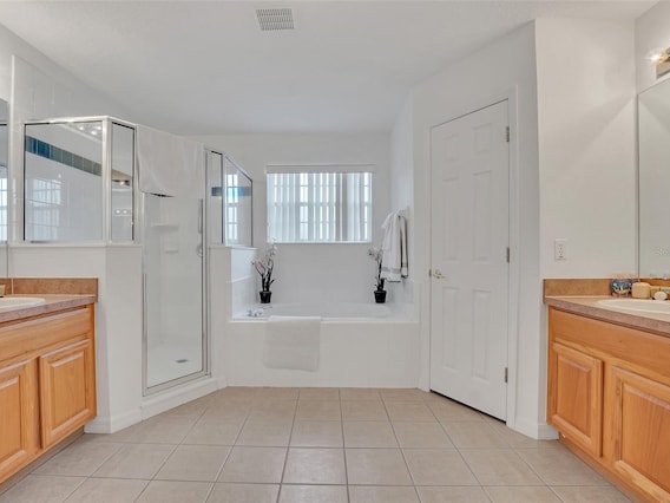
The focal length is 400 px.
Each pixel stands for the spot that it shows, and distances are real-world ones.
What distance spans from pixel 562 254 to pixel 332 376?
1.80 m

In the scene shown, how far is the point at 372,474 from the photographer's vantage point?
194 cm

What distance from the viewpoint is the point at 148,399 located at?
2551 mm

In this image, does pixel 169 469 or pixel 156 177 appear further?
pixel 156 177

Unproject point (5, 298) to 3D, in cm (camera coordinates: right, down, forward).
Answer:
(-181, 26, 210)

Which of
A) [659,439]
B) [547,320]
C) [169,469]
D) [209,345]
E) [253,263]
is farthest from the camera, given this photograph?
[253,263]

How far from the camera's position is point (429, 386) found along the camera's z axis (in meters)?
3.01

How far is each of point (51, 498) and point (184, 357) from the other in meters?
1.28

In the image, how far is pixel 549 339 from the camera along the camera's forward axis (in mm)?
2298

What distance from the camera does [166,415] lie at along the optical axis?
8.42 feet

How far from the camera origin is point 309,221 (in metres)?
4.49

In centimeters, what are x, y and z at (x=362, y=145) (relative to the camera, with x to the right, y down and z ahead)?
(30, -118, 445)

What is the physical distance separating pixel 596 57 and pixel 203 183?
2658 mm

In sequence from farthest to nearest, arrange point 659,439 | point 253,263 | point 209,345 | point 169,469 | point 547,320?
1. point 253,263
2. point 209,345
3. point 547,320
4. point 169,469
5. point 659,439

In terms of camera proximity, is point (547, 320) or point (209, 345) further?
point (209, 345)

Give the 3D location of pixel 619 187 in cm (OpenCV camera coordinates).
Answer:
(164, -37, 235)

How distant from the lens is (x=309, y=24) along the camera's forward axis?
229 cm

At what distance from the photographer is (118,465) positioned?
1.97 meters

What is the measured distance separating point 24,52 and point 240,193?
1.93 m

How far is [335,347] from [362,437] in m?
0.87

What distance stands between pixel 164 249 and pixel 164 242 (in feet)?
0.17

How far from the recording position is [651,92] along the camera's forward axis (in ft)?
7.42

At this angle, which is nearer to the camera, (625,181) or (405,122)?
(625,181)
